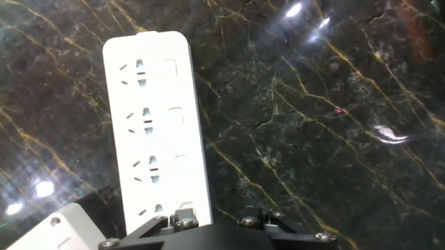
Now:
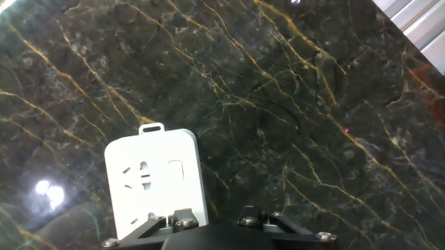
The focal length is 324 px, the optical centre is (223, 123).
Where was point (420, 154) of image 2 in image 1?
[402, 67]
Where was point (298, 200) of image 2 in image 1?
[285, 110]
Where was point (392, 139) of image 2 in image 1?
[375, 53]
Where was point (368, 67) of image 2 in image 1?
out of view
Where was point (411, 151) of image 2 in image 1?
[393, 64]
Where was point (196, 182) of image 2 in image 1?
[188, 82]
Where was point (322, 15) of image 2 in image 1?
out of view
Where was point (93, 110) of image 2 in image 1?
[93, 20]
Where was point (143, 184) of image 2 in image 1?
[138, 81]
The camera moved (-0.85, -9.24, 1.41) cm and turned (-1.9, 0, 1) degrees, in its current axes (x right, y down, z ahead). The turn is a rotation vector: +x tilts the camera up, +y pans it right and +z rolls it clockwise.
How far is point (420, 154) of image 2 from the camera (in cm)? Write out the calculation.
Match in image 1: (402, 67)
Lens distortion: small
With the camera's turn undone = (402, 67) rotated by (1.9, 0, -1) degrees = (402, 53)
Disparity in y = 53 - 154 = -101 px
Pixels from centre = 53 - 123 = -70 px
Depth = (focal length * move down - pixels from centre * move ahead) / disparity = (324 * (-9.24) - (-70) * 1.41) / (-101) = (-2993.76 - (-98.7)) / (-101) = -2895.06 / (-101) = 28.7 cm
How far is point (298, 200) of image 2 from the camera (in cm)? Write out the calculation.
Match in image 1: (285, 110)
Lens distortion: small
With the camera's turn undone = (285, 110) rotated by (1.9, 0, -1) degrees = (285, 98)
Disparity in y = 98 - 200 = -102 px
Pixels from centre = 98 - 123 = -25 px
Depth = (focal length * move down - pixels from centre * move ahead) / disparity = (324 * (-9.24) - (-25) * 1.41) / (-102) = (-2993.76 - (-35.25)) / (-102) = -2958.51 / (-102) = 29.0 cm
